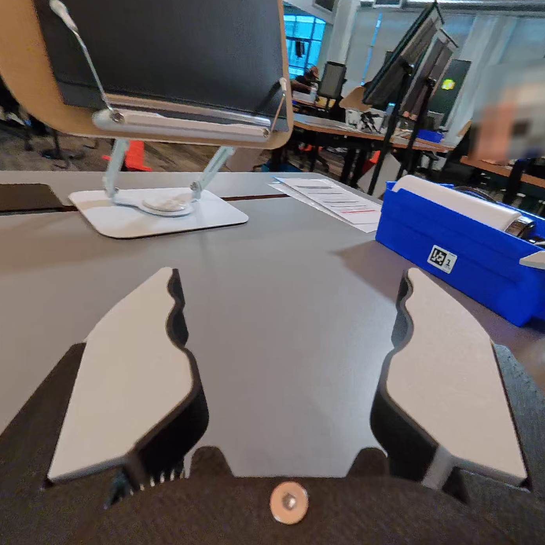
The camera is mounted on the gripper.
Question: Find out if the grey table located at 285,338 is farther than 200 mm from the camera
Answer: Yes

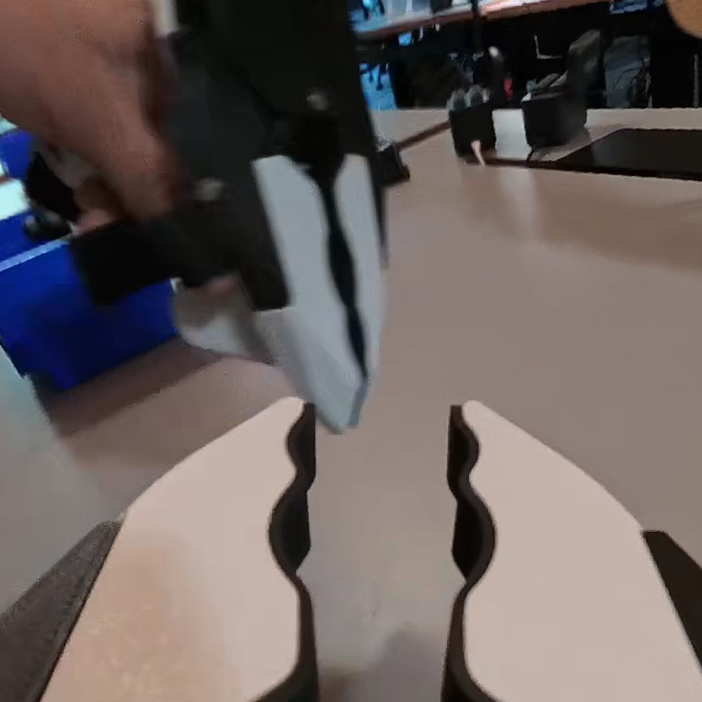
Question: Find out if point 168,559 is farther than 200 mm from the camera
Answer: No

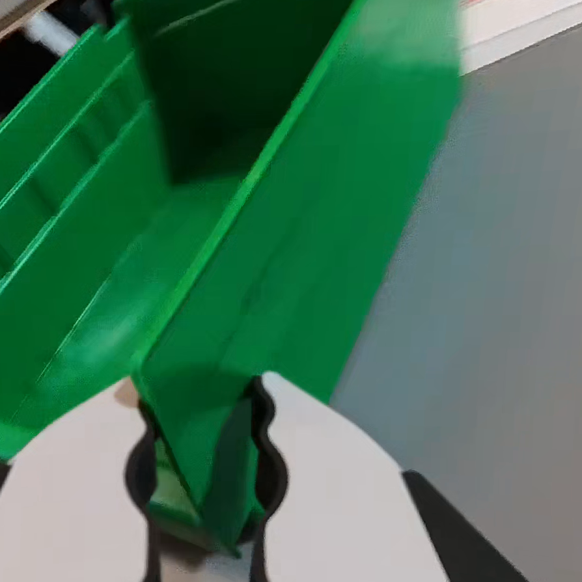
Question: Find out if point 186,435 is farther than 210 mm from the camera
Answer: No

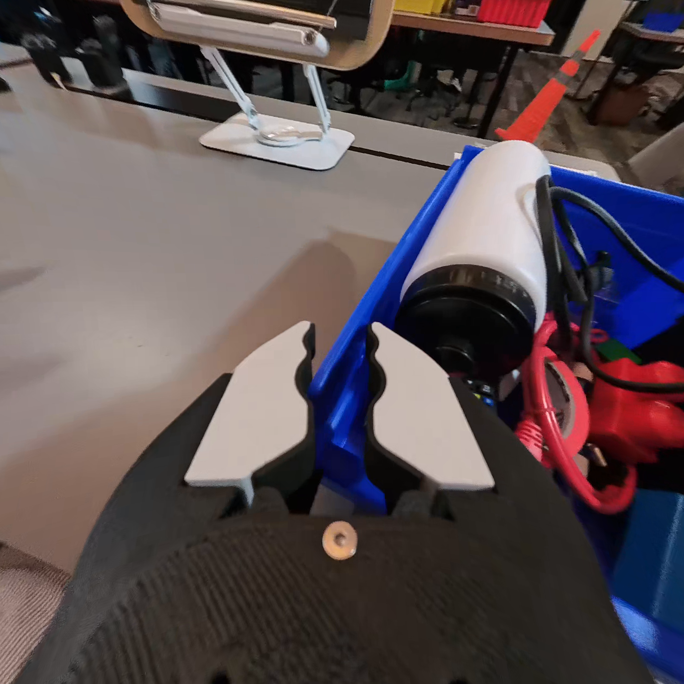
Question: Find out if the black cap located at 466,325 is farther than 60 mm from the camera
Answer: Yes

